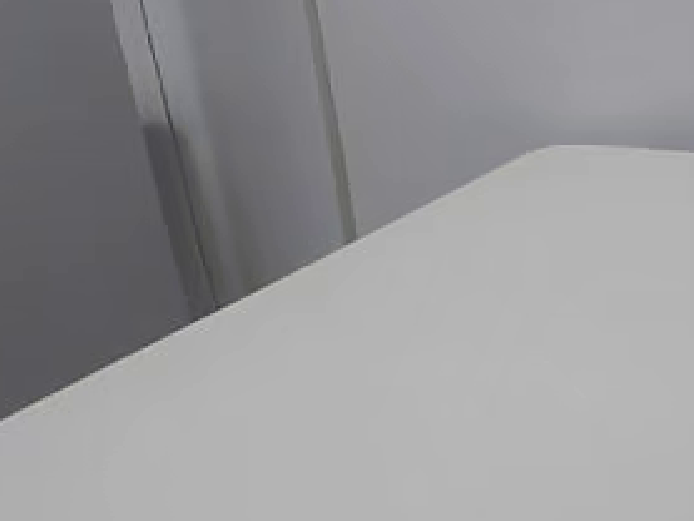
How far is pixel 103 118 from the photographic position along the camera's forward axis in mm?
1255

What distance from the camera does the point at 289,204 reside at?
51.27 inches

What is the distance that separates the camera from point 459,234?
2.744 feet

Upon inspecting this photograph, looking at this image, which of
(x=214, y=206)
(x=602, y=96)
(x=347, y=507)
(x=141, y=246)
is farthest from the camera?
(x=214, y=206)

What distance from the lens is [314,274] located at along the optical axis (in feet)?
2.67

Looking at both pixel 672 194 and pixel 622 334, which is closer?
pixel 622 334

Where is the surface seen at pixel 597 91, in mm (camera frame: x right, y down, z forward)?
(201, -137, 983)

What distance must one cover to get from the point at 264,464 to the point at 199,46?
2.712ft

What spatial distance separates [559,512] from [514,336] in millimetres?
183

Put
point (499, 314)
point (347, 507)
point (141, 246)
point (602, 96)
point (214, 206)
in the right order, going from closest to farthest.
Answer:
1. point (347, 507)
2. point (499, 314)
3. point (602, 96)
4. point (141, 246)
5. point (214, 206)

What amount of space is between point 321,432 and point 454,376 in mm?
77

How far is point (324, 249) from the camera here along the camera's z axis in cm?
127.8

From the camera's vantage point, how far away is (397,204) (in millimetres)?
1159

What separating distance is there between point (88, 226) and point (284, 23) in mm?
273

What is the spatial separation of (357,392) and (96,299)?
673 mm

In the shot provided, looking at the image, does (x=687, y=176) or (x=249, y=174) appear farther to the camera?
(x=249, y=174)

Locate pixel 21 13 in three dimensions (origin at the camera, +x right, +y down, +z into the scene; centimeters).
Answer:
(-28.2, -21.6, 116.7)

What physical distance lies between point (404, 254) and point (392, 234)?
50mm

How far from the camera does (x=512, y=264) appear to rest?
75.9cm

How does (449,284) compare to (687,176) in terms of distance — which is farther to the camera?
(687,176)

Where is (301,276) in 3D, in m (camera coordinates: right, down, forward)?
(-0.029, 0.011, 0.813)

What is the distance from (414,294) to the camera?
0.74m

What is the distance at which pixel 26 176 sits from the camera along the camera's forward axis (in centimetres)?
117.4
